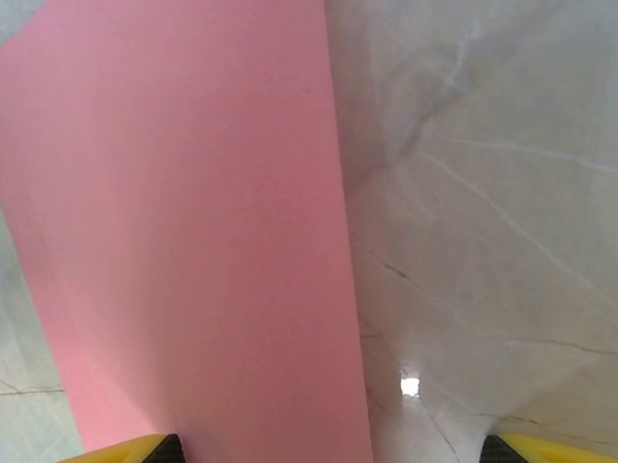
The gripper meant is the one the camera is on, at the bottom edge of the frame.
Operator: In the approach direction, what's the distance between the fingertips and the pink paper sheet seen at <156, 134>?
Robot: 20 mm
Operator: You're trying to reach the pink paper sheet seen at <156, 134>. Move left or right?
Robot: Left
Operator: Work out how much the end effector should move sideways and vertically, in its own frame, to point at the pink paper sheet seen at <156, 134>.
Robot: Left 33 mm, up 60 mm
